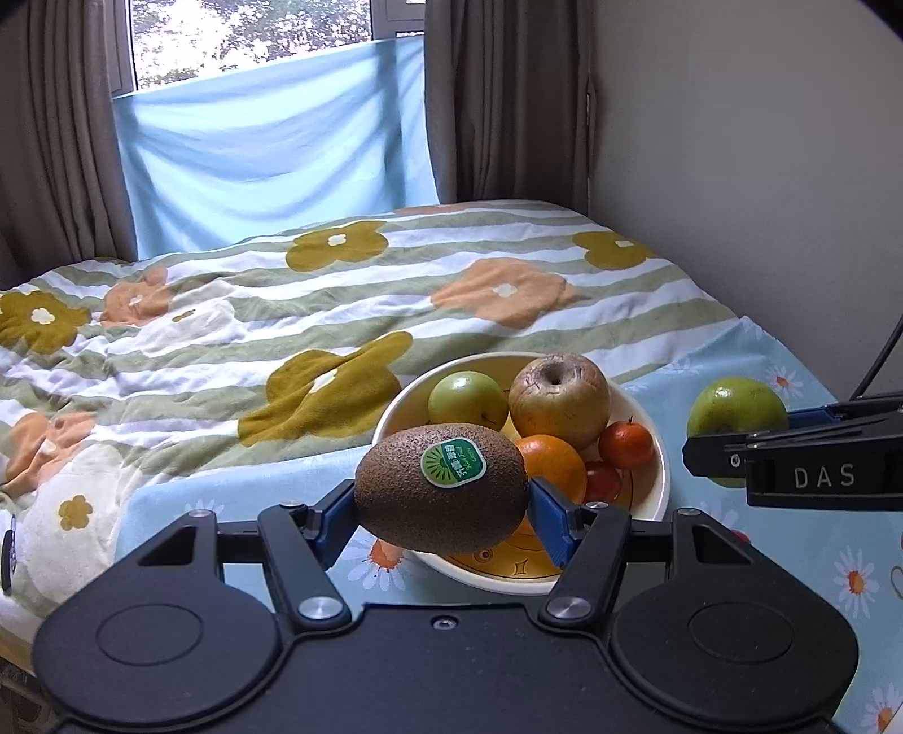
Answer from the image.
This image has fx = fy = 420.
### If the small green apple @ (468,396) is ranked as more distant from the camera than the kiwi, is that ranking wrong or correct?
correct

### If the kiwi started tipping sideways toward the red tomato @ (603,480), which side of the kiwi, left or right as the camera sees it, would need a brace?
right

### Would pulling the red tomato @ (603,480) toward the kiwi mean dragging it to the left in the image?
yes

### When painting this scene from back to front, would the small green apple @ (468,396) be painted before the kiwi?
yes

